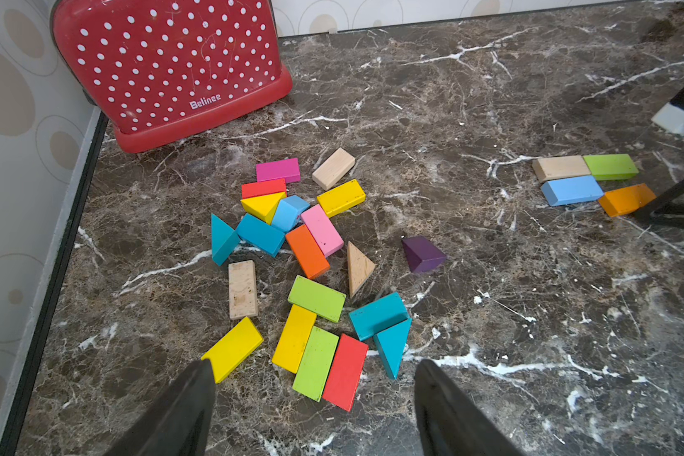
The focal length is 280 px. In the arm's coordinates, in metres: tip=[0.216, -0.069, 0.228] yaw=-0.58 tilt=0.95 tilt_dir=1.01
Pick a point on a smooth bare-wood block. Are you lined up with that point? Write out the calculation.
Smooth bare-wood block: at (243, 304)
Where the gripper would land if it went straight down: (316, 373)
Error right in the image ≈ -0.082 m
Error up in the image ≈ 0.065 m
Image right, in the arm's axes = (cos(yaw), sin(yaw)) = (cos(-0.58), sin(-0.58)) = (0.836, -0.548)
Image up, in the arm's axes = (-sin(yaw), cos(yaw)) = (0.548, 0.836)
Move = error right · image right + error up · image up = -0.082 · (0.836, -0.548) + 0.065 · (0.548, 0.836) = (-0.033, 0.099) m
Target = tip + move = (0.216, -0.069) + (-0.033, 0.099) = (0.183, 0.030) m
Length of the move = √((-0.033)² + 0.099²) = 0.104 m
Lined up (within 0.02 m)? 0.104 ≥ 0.02, so no
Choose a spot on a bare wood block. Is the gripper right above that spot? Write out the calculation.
Bare wood block: at (340, 162)
Where the gripper would land if it went straight down: (316, 373)
Error right in the image ≈ 0.036 m
Error up in the image ≈ 0.246 m
Image right, in the arm's axes = (cos(yaw), sin(yaw)) = (cos(-0.58), sin(-0.58)) = (0.836, -0.548)
Image up, in the arm's axes = (-sin(yaw), cos(yaw)) = (0.548, 0.836)
Move = error right · image right + error up · image up = 0.036 · (0.836, -0.548) + 0.246 · (0.548, 0.836) = (0.165, 0.186) m
Target = tip + move = (0.216, -0.069) + (0.165, 0.186) = (0.381, 0.117) m
Length of the move = √(0.165² + 0.186²) = 0.249 m
Lined up (within 0.02 m)? 0.249 ≥ 0.02, so no
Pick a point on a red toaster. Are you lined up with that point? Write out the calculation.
Red toaster: at (166, 38)
Where the gripper would land if it went straight down: (316, 373)
Error right in the image ≈ -0.169 m
Error up in the image ≈ 0.321 m
Image right, in the arm's axes = (cos(yaw), sin(yaw)) = (cos(-0.58), sin(-0.58)) = (0.836, -0.548)
Image up, in the arm's axes = (-sin(yaw), cos(yaw)) = (0.548, 0.836)
Move = error right · image right + error up · image up = -0.169 · (0.836, -0.548) + 0.321 · (0.548, 0.836) = (0.035, 0.361) m
Target = tip + move = (0.216, -0.069) + (0.035, 0.361) = (0.251, 0.292) m
Length of the move = √(0.035² + 0.361²) = 0.363 m
Lined up (within 0.02 m)? 0.363 ≥ 0.02, so no
